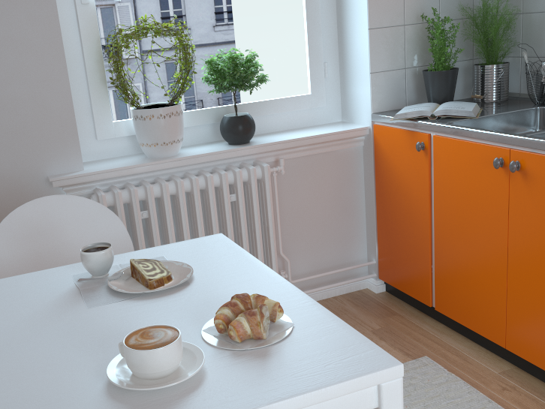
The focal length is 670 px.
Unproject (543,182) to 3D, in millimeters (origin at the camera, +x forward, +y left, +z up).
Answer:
(2169, -863, 68)

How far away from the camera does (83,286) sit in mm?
1468

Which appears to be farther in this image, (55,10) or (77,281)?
(55,10)

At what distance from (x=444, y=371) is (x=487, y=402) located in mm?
237

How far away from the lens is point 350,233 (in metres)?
3.21

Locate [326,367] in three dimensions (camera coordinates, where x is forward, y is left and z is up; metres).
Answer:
(1.05, -0.09, -0.26)

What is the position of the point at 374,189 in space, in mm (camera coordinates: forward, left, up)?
(3116, -470, 69)

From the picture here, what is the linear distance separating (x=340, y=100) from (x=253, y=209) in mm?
783

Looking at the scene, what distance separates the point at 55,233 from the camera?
1.94 meters

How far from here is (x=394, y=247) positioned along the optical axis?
3.04 meters

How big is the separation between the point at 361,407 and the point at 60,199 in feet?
4.08

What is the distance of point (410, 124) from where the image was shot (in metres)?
2.77

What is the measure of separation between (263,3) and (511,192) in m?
1.37

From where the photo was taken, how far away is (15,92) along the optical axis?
2463mm

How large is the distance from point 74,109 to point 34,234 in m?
0.97

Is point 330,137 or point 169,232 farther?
point 330,137

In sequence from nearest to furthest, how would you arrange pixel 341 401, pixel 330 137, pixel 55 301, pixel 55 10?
pixel 341 401 < pixel 55 301 < pixel 55 10 < pixel 330 137

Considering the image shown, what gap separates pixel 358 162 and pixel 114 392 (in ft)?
7.47

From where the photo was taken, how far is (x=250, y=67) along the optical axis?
2.81 m

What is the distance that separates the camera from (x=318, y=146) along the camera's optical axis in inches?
119

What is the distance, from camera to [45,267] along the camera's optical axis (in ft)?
6.26

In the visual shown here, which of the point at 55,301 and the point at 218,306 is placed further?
the point at 55,301

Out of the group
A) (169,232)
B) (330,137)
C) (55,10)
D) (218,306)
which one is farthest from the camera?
(330,137)
